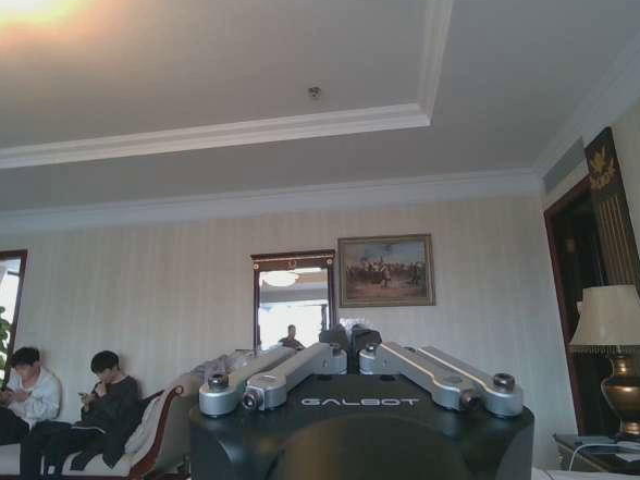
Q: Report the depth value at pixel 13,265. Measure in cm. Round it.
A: It's 434 cm away.
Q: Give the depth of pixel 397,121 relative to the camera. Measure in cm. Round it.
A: Estimated at 290 cm.
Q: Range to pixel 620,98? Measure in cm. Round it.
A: Somewhere near 232 cm.
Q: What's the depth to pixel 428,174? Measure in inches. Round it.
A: About 146 in from the camera.
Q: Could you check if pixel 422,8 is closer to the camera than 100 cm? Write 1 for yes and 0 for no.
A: 0
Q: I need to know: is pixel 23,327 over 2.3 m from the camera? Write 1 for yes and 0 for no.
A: 1
